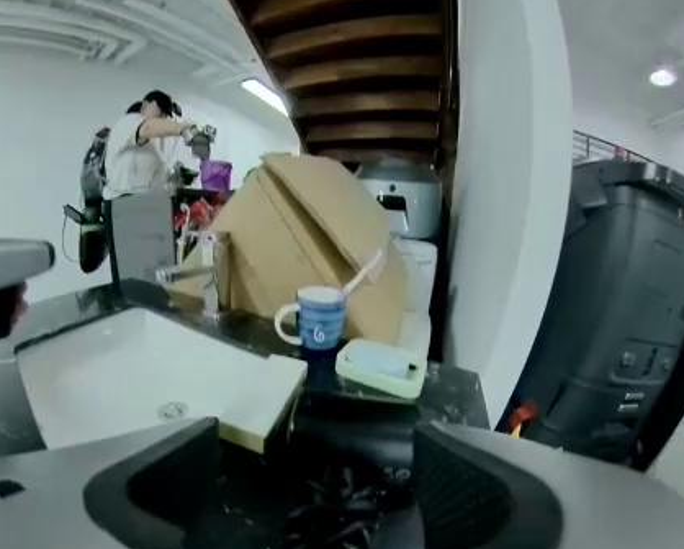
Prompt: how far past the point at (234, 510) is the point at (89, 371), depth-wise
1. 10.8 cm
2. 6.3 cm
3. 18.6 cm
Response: 3

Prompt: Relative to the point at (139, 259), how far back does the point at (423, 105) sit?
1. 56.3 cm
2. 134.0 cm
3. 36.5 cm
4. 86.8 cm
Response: 4

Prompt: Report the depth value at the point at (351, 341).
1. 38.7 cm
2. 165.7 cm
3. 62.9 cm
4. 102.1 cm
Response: 1

